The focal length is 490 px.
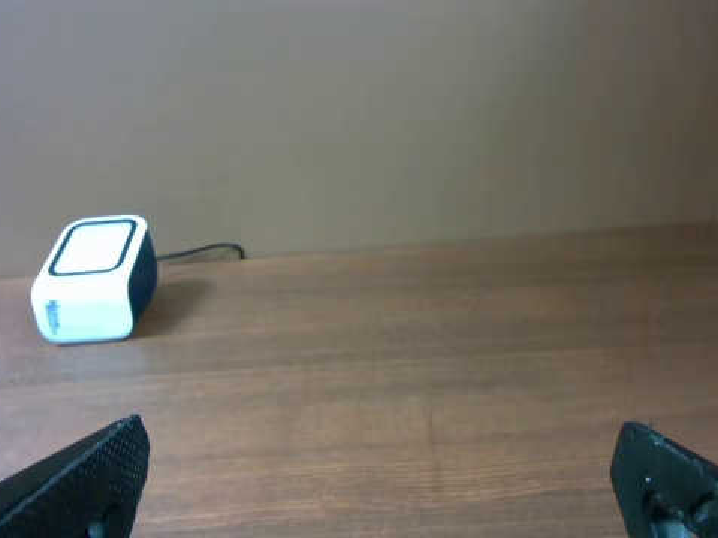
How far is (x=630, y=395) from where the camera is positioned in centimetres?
35.8

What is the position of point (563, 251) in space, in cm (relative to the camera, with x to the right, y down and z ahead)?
(25.4, -2.1, 59.0)

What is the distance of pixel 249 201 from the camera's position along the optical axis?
1.992 feet

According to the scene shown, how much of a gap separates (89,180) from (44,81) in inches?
4.41

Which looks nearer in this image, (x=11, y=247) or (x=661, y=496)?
(x=661, y=496)

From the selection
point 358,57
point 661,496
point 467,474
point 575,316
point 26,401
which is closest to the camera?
point 661,496

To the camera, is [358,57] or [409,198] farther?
[409,198]

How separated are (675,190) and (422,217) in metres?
0.345

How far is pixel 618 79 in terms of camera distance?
22.22 inches

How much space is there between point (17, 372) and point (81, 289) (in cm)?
9.0

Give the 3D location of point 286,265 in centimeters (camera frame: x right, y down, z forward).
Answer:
(-8.9, -0.5, 60.9)

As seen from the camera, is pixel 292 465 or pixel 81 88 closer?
pixel 292 465

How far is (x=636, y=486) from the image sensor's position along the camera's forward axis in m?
0.084

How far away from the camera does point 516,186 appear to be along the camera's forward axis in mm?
616

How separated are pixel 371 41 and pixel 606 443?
1.489ft

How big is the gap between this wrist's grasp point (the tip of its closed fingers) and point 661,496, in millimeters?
49

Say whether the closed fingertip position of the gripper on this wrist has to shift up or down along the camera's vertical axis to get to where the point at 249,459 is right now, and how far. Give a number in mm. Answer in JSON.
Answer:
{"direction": "down", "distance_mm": 95}

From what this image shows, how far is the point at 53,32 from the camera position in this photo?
514 mm

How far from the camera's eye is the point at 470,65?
0.549 meters

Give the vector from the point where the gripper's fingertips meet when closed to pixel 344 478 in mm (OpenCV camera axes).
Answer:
(-13, 100, 216)

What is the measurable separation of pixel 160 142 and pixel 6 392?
30.0cm

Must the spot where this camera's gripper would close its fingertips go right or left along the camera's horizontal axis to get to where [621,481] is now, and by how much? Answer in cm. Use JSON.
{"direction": "right", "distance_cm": 4.6}

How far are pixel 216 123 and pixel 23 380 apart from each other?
12.69 inches

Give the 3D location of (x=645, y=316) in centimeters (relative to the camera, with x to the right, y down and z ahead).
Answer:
(27.6, 4.5, 45.3)

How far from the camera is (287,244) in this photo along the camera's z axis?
635 millimetres

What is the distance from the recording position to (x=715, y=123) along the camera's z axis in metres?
0.594

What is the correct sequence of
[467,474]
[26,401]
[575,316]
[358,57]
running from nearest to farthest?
1. [467,474]
2. [26,401]
3. [575,316]
4. [358,57]
